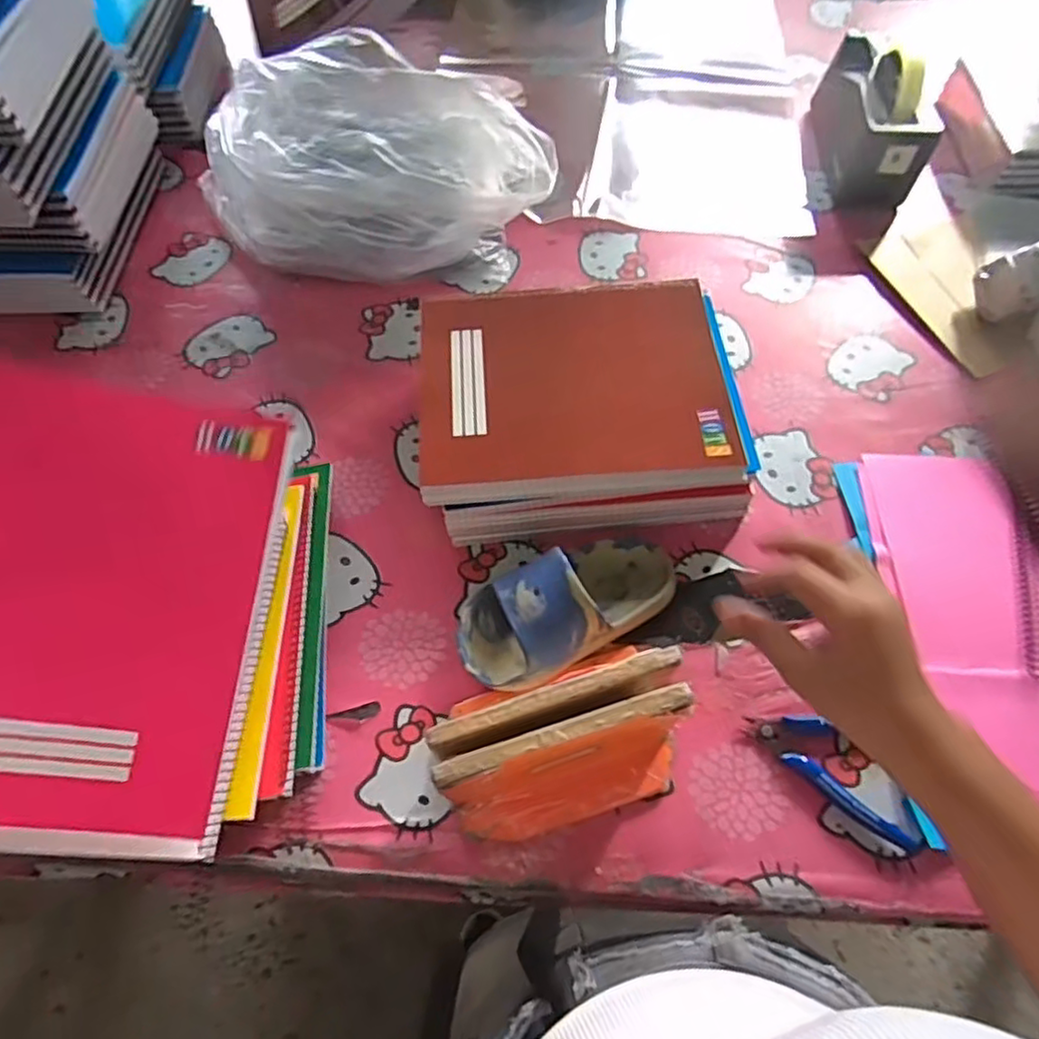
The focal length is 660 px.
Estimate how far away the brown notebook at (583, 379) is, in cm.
54.4
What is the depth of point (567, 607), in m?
0.467
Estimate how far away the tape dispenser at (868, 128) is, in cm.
75.4
